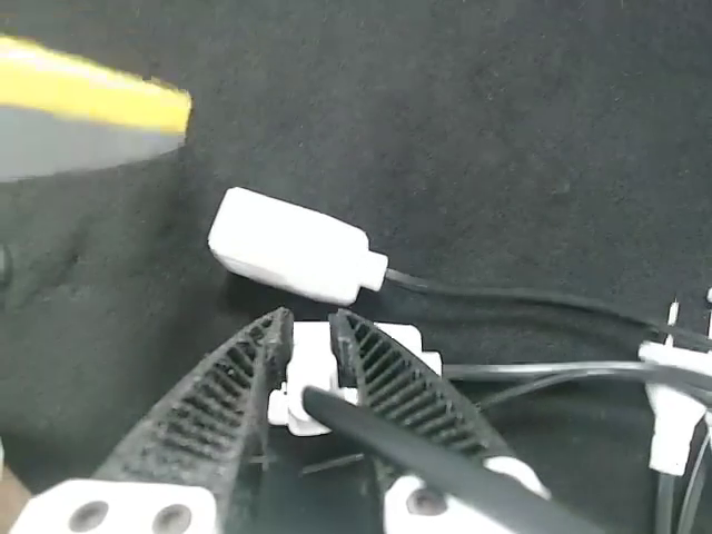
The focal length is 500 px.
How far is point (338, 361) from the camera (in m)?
0.12
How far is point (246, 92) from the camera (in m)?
0.21
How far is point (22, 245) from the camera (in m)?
0.20
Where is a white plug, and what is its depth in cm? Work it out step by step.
Position in the image: (285, 245)
Edges: (213, 223), (384, 276)
Span in the image = sqrt((384 - 213)^2 + (276 - 223)^2) = 179 px
True span: about 5.7 cm
Depth = focal length * true span / span in the image = 500 * 5.7 / 179 = 15.9 cm
